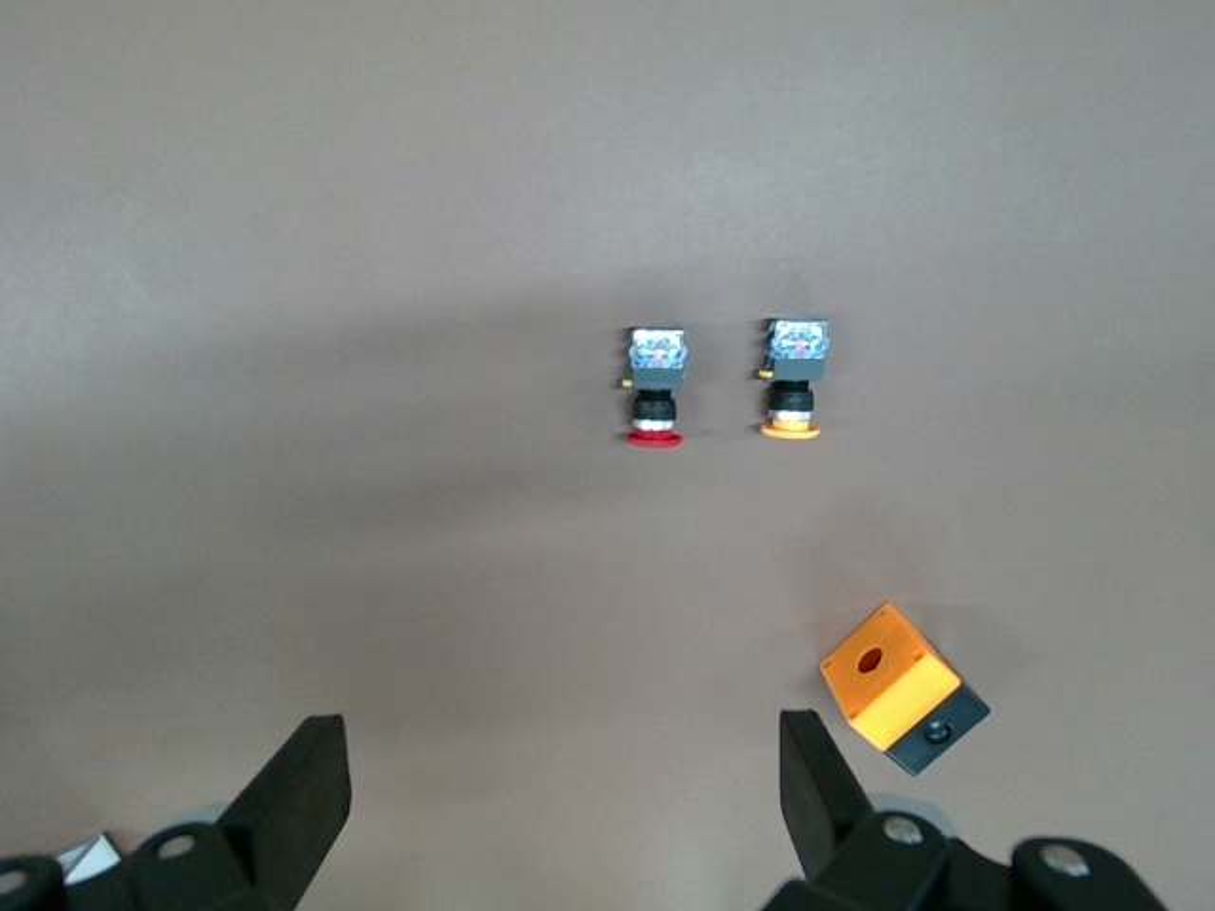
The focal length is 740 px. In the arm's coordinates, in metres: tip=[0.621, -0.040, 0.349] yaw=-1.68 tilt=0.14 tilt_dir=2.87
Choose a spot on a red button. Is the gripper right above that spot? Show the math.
Red button: pixel (655, 388)
Going straight down, the gripper lands at: (601, 419)
Gap right in the image ≈ 0.036 m
Gap up in the image ≈ 0.025 m
Image right, in the arm's axes = (cos(yaw), sin(yaw)) = (cos(-1.68), sin(-1.68)) = (-0.109, -0.994)
Image up, in the arm's axes = (-sin(yaw), cos(yaw)) = (0.994, -0.109)
Move = gap right * image right + gap up * image up = 0.036 * (-0.109, -0.994) + 0.025 * (0.994, -0.109) = (0.021, -0.039) m
Target = tip + move = (0.621, -0.040) + (0.021, -0.039) = (0.642, -0.079) m
Distance to move = sqrt(0.021^2 + (-0.039)^2) = 0.044 m
Lined up (within 0.02 m)? 0.044 >= 0.02, so no
